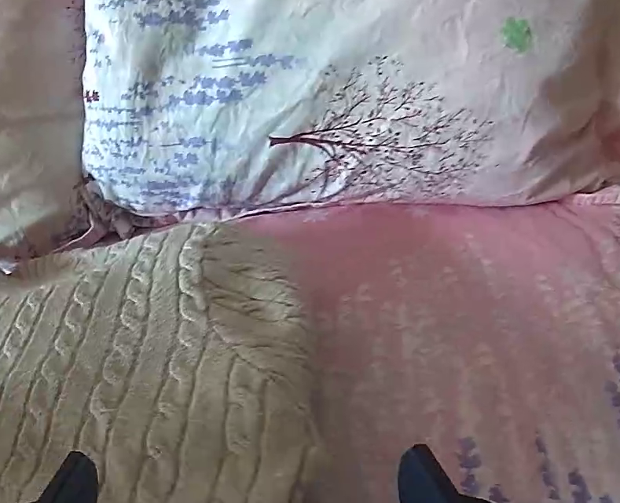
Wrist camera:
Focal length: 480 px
Of the two, the point at (155, 490) and the point at (47, 202), which is closest to the camera?

the point at (155, 490)

Depth to the point at (346, 410), please. [meters]

0.197 m

Work out how far the point at (454, 58) is from the camera's viewpoint. [meters]

0.269 m

The point at (574, 210) is it farther from camera than the point at (332, 486)?

yes

Between the point at (166, 461) and the point at (346, 410), how far is it? [meters]

0.086 m

